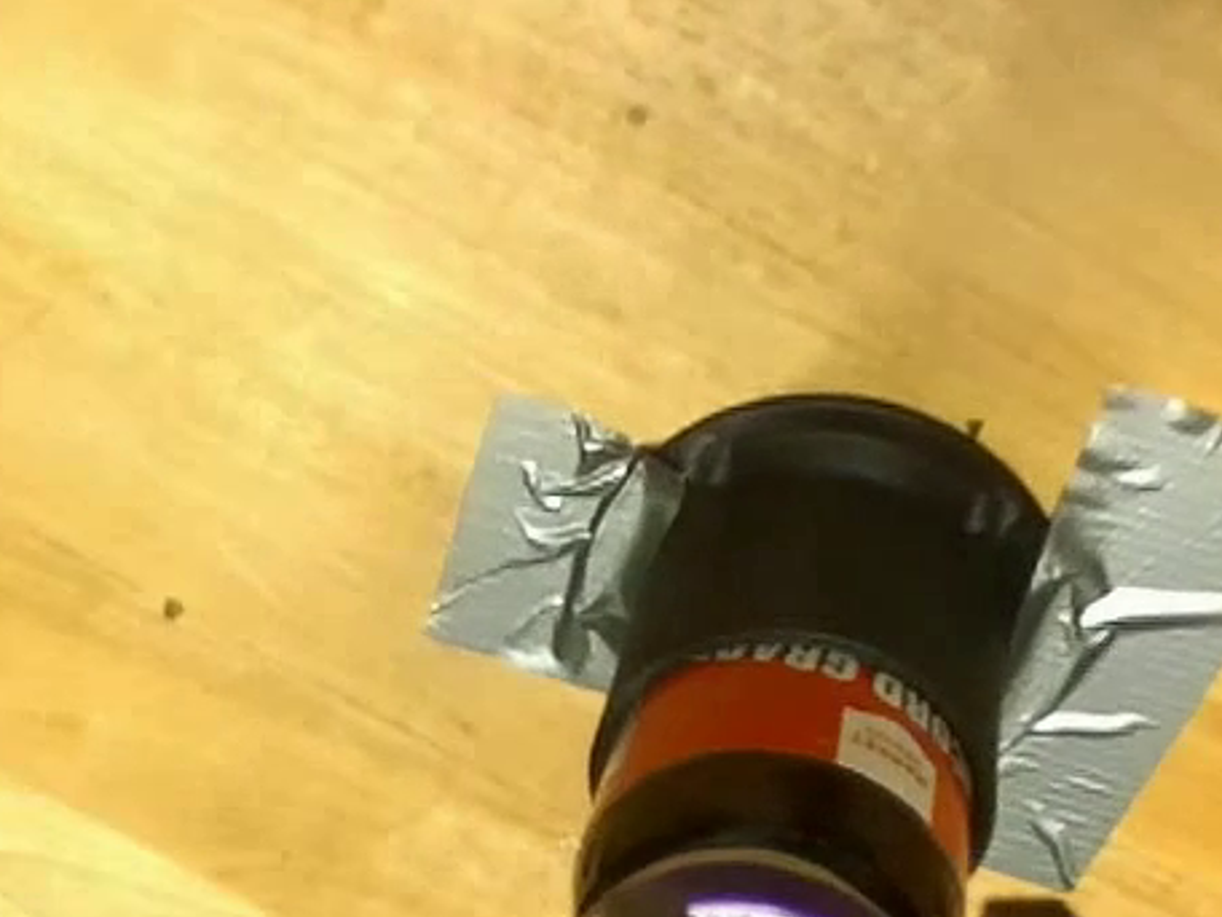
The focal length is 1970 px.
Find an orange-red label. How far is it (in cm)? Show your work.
Position in the image: (789, 698)
Edges: (639, 710), (966, 769)
Apparent span = √((966 - 639)² + (769 - 710)²) = 332 px
Actual span ≈ 6.0 cm
Distance = focal length × actual span / apparent span = 1970 × 6.0 / 332 = 35.6 cm
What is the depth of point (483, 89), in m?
0.382
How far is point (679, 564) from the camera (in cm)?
40.1
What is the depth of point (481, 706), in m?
0.476
